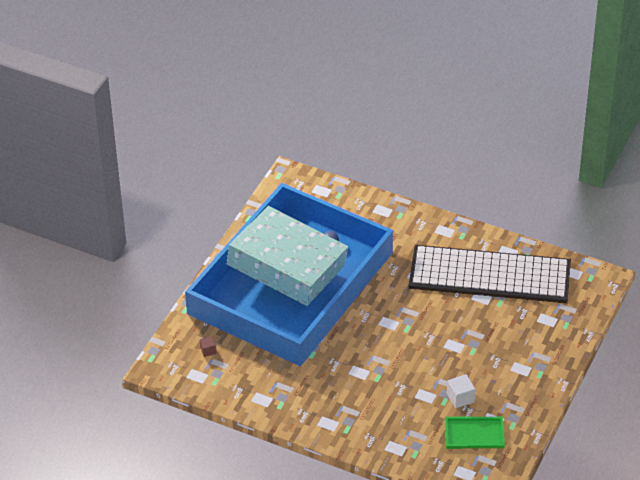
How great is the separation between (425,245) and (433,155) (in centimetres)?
137.5

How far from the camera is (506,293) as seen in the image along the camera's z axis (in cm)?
479.0

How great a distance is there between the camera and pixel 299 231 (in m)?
4.800

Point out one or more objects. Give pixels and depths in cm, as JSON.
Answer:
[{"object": "box", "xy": [287, 255], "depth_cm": 473.7}, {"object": "tray", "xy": [474, 433], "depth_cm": 452.7}]

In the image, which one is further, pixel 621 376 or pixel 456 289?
pixel 621 376

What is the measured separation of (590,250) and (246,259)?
1539mm

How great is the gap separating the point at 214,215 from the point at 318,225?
1.162 m

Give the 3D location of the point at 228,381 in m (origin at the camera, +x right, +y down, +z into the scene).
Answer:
(-0.199, 0.307, 4.638)

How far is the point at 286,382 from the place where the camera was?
4.634m

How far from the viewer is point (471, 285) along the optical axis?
4808 mm

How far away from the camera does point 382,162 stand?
622.6 cm

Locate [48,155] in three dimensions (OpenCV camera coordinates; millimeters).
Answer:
(-733, -228, 5764)

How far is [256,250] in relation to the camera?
15.539 ft

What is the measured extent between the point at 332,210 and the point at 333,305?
0.296 metres

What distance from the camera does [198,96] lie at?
6.433 metres

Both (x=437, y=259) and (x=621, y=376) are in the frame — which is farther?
(x=621, y=376)

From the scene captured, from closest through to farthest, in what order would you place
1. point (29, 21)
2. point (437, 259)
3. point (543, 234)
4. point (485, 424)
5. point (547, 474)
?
point (485, 424) → point (437, 259) → point (547, 474) → point (543, 234) → point (29, 21)

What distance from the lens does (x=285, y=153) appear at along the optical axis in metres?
6.256
